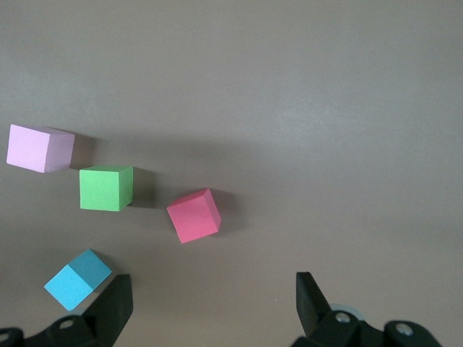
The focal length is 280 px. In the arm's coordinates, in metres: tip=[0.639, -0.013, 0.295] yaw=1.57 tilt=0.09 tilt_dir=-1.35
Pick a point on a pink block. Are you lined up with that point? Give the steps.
Pink block: pixel (193, 213)
Spot straight below the gripper: (240, 186)
Gap right in the picture ≈ -0.065 m
Gap up in the picture ≈ -0.030 m
Picture right, in the arm's axes = (cos(yaw), sin(yaw)) = (cos(1.57), sin(1.57)) = (0.001, 1.000)
Picture up, in the arm's axes = (-sin(yaw), cos(yaw)) = (-1.000, 0.001)
Move = gap right × picture right + gap up × picture up = -0.065 × (0.001, 1.000) + (-0.030) × (-1.000, 0.001) = (0.030, -0.065) m
Goal = tip + move = (0.639, -0.013) + (0.030, -0.065) = (0.669, -0.078) m
Length of the move = √(0.030² + (-0.065)²) = 0.072 m
Lined up (within 0.02 m)? 0.072 ≥ 0.02, so no
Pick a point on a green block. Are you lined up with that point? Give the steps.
Green block: pixel (106, 186)
Spot straight below the gripper: (240, 186)
Gap right in the picture ≈ -0.195 m
Gap up in the picture ≈ 0.010 m
Picture right, in the arm's axes = (cos(yaw), sin(yaw)) = (cos(1.57), sin(1.57)) = (0.001, 1.000)
Picture up, in the arm's axes = (-sin(yaw), cos(yaw)) = (-1.000, 0.001)
Move = gap right × picture right + gap up × picture up = -0.195 × (0.001, 1.000) + 0.010 × (-1.000, 0.001) = (-0.010, -0.195) m
Goal = tip + move = (0.639, -0.013) + (-0.010, -0.195) = (0.629, -0.208) m
Length of the move = √((-0.010)² + (-0.195)²) = 0.195 m
Lined up (within 0.02 m)? 0.195 ≥ 0.02, so no
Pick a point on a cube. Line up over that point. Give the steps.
Cube: pixel (85, 272)
Spot straight below the gripper: (240, 186)
Gap right in the picture ≈ -0.250 m
Gap up in the picture ≈ -0.135 m
Picture right, in the arm's axes = (cos(yaw), sin(yaw)) = (cos(1.57), sin(1.57)) = (0.001, 1.000)
Picture up, in the arm's axes = (-sin(yaw), cos(yaw)) = (-1.000, 0.001)
Move = gap right × picture right + gap up × picture up = -0.250 × (0.001, 1.000) + (-0.135) × (-1.000, 0.001) = (0.135, -0.250) m
Goal = tip + move = (0.639, -0.013) + (0.135, -0.250) = (0.774, -0.263) m
Length of the move = √(0.135² + (-0.250)²) = 0.284 m
Lined up already (within 0.02 m)? 0.284 ≥ 0.02, so no
